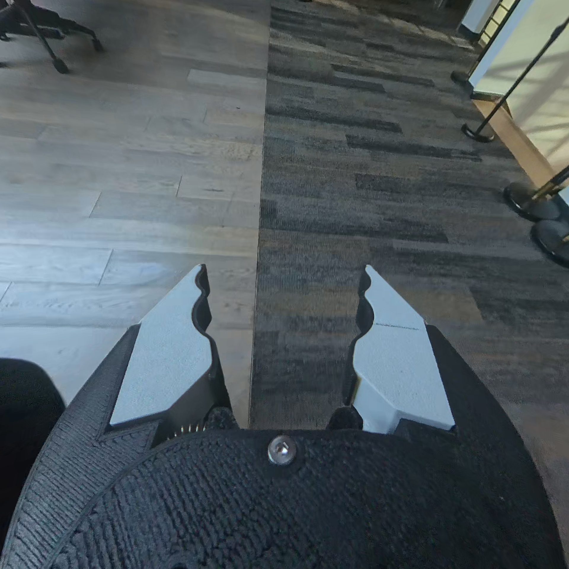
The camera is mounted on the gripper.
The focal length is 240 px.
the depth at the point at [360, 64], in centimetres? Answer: Maybe 227.1 cm.
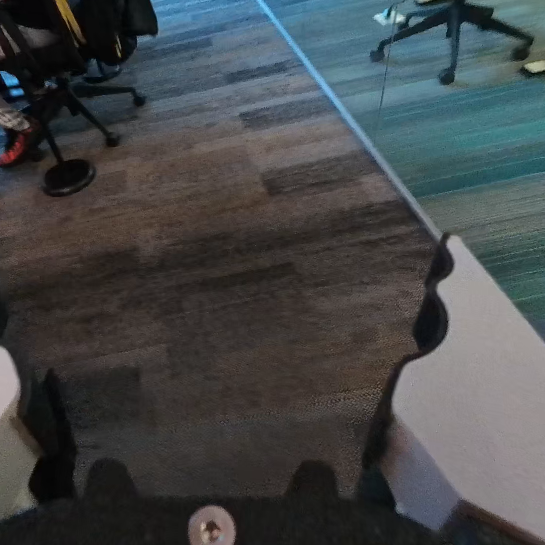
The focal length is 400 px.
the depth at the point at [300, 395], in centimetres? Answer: Maybe 106.0 cm.
